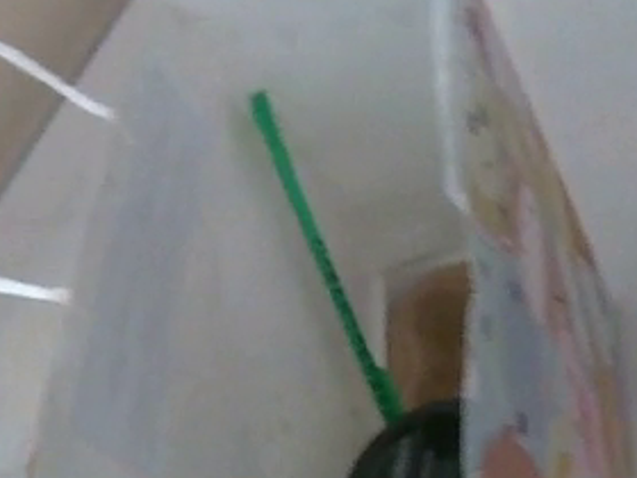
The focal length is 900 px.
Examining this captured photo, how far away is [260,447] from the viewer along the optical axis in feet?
1.131

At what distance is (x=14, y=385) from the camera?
643 millimetres

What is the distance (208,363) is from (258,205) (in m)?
0.091

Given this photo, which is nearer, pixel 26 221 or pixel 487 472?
pixel 487 472

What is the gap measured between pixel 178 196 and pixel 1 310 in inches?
17.04

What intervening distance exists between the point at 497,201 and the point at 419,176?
174mm

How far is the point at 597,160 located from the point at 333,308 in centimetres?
21.0

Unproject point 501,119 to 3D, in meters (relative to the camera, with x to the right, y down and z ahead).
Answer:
(0.054, -0.036, 0.278)

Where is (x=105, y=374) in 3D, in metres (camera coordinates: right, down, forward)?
(-0.063, 0.040, 0.259)

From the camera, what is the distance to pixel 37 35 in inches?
36.16

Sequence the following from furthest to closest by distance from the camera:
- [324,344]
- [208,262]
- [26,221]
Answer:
[26,221], [324,344], [208,262]

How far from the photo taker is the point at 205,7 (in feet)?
1.138

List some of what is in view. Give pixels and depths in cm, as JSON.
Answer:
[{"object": "takeout coffee", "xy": [412, 454], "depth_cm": 34.5}, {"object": "green straw", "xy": [321, 265], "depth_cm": 40.6}]

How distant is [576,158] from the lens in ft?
1.810

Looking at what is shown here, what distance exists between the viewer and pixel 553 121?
1.886 feet

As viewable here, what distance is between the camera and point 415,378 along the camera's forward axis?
454 millimetres

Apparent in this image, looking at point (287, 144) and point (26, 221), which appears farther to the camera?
point (26, 221)

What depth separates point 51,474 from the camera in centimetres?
22.8
